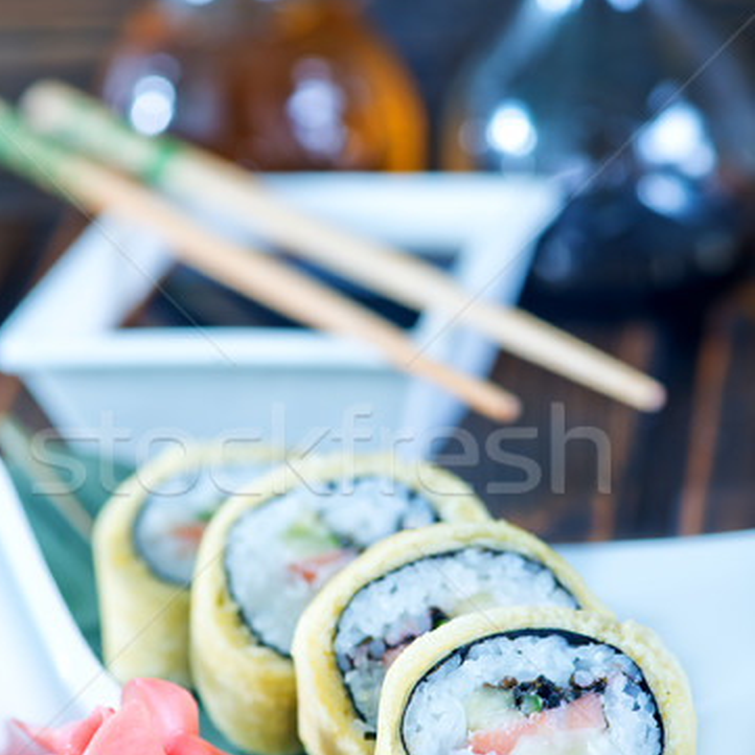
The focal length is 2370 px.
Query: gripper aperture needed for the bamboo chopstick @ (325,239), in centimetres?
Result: 0.8 cm
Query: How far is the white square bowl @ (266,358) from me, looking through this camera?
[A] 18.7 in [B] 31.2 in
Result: A
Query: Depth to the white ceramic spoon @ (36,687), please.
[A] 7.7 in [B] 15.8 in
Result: B
